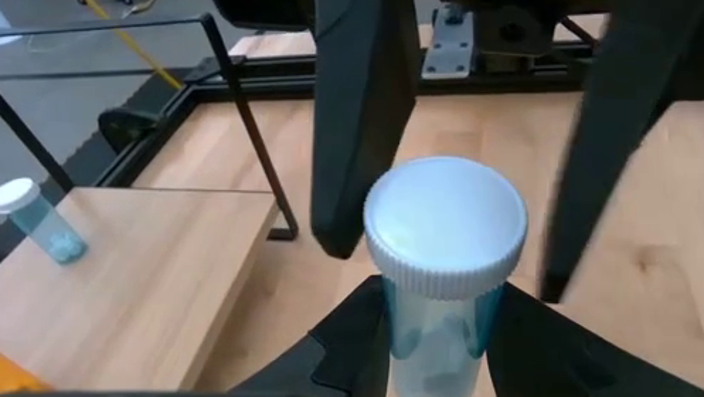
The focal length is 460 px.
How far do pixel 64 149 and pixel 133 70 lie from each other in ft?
2.478

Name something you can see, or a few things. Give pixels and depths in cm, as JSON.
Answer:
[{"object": "pale blue medicine bottle", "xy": [434, 338], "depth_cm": 8.2}]

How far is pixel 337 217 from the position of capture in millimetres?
69

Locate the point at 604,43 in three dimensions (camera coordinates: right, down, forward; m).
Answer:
(0.036, -0.022, 0.063)

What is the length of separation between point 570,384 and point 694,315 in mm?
269

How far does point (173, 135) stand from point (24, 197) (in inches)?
9.51

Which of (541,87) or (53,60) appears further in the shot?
(53,60)

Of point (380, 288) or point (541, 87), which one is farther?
point (541, 87)

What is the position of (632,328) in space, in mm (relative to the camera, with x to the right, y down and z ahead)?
(170, 78, 259)

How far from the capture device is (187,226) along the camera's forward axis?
13.63 inches

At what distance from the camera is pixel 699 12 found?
0.061 metres

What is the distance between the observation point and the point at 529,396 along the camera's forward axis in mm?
73

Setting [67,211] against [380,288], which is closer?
[380,288]

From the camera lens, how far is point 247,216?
34.0 cm

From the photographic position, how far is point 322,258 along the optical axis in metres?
0.355

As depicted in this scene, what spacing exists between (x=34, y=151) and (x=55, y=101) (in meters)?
2.825

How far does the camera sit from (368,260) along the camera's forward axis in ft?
1.129

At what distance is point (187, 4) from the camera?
3.463 metres
